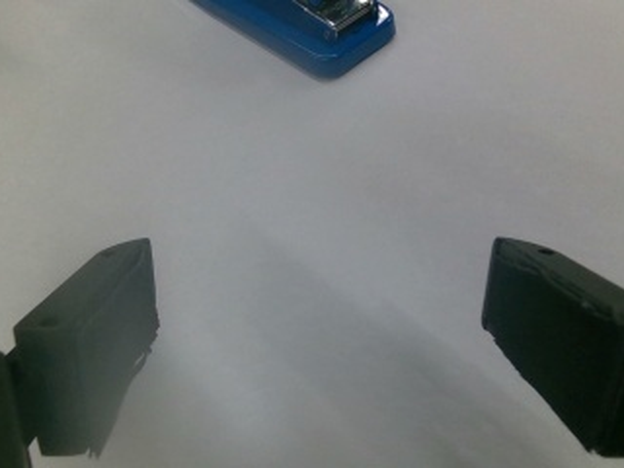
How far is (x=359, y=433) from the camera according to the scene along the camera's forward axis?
12.2 cm

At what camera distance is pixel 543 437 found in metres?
0.12

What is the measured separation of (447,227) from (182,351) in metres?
0.10

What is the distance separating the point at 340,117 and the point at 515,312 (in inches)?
4.54

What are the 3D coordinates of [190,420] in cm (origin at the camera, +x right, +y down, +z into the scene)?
(-3.7, 5.6, 12.5)

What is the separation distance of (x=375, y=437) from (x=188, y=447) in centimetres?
5.5

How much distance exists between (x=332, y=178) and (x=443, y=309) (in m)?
0.06

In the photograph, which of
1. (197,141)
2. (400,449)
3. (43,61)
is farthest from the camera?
(43,61)

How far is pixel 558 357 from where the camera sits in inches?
3.07

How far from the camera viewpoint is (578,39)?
19.2 cm

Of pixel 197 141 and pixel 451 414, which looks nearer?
pixel 451 414

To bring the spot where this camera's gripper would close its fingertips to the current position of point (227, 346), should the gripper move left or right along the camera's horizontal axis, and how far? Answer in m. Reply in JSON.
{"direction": "left", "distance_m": 0.028}

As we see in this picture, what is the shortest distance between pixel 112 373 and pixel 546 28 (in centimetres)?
22.1

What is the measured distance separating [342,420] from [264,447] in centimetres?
2.4

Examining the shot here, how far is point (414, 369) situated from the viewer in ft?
0.43

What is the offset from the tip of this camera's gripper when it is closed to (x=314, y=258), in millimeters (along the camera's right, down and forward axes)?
(1, 2, 36)

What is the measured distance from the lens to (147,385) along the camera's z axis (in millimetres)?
131

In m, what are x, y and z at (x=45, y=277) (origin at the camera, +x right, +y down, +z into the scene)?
(-0.099, 0.016, 0.150)

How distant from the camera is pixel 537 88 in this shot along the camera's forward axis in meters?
0.18

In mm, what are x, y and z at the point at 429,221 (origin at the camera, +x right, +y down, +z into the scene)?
(41, -4, 154)

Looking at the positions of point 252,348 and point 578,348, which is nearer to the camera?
point 578,348

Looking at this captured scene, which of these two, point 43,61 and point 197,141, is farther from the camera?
point 43,61

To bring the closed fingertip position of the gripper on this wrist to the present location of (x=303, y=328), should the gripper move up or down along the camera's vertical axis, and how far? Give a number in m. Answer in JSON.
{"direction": "down", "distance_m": 0.024}

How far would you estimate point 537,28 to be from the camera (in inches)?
7.78

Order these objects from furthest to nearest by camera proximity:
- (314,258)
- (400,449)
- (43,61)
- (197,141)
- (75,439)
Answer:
1. (43,61)
2. (197,141)
3. (314,258)
4. (400,449)
5. (75,439)

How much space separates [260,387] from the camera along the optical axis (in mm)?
129

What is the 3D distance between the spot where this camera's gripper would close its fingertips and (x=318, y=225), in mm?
44
